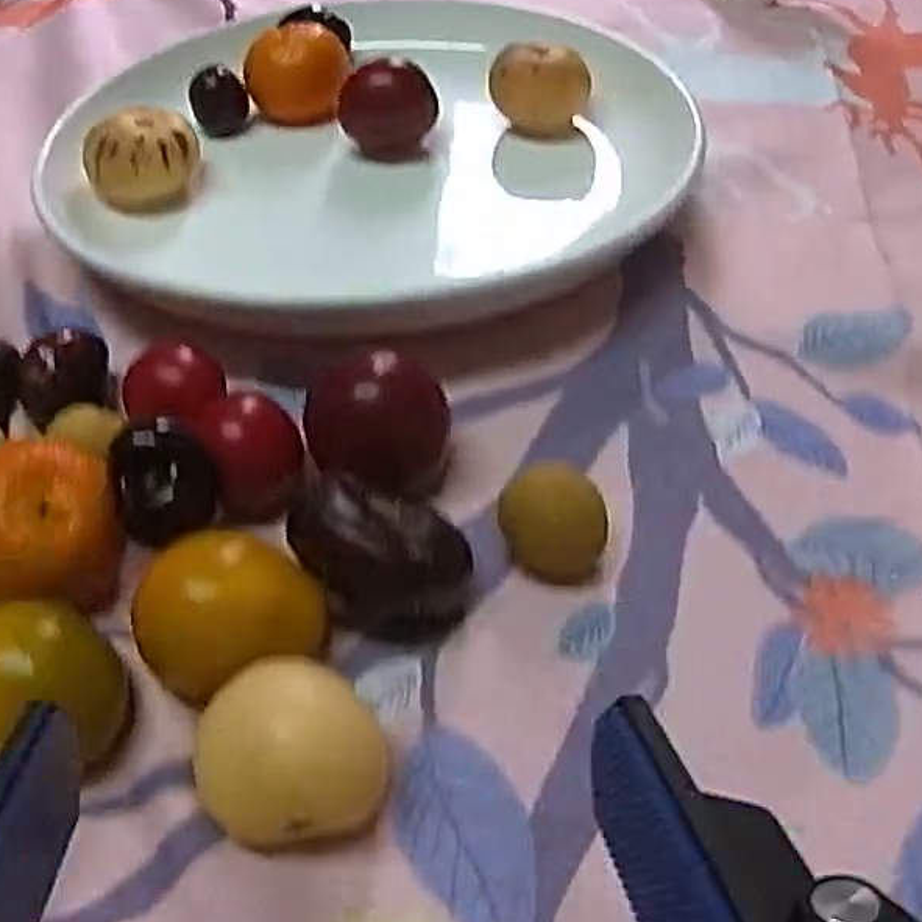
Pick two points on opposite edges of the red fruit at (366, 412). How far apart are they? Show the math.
Real size ~ 3.8 cm
Opposite edges: (309, 393), (448, 440)
Size in the image = sqrt((448 - 309)**2 + (440 - 393)**2) = 147 px
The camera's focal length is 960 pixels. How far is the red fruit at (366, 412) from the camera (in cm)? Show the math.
Depth = focal length * real size / size in the image = 960 * 3.8 / 147 = 24.8 cm
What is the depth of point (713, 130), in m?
0.376
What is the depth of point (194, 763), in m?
0.185
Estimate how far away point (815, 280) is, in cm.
30.0
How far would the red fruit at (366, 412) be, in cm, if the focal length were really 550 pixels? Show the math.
Depth = focal length * real size / size in the image = 550 * 3.8 / 147 = 14.2 cm
